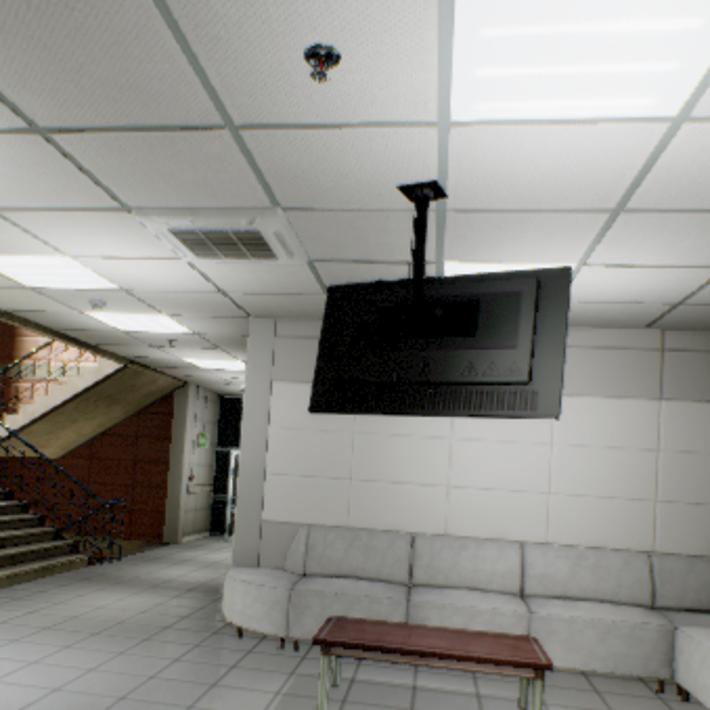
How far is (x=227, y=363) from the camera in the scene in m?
10.7

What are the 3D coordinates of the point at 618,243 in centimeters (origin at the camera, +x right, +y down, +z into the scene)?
(171, -69, 459)

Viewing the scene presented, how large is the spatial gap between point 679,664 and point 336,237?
4.35 meters

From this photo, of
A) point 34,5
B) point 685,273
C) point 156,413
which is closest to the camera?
point 34,5

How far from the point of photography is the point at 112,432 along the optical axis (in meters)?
13.6

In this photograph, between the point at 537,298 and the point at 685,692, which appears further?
the point at 685,692

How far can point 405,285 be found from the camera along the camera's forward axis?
4.21 m

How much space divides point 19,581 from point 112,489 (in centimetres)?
549

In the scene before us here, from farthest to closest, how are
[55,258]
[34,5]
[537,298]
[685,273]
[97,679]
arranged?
[55,258], [685,273], [97,679], [537,298], [34,5]

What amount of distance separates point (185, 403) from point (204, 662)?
28.3 ft

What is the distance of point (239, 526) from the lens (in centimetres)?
694

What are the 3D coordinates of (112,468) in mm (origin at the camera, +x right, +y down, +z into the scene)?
(-5046, 2388, 13456)

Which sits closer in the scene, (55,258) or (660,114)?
(660,114)

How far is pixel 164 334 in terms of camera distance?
8599mm

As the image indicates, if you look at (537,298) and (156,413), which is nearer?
(537,298)

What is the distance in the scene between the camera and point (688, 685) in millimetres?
5110

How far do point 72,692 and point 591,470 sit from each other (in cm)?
506

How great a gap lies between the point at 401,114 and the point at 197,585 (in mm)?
7379

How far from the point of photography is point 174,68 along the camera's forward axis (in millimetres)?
2895

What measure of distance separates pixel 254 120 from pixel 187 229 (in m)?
1.49

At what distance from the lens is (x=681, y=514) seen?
6508 mm

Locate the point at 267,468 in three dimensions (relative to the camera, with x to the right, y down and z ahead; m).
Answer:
(-0.95, 1.24, 7.05)

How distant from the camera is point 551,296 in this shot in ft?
12.5
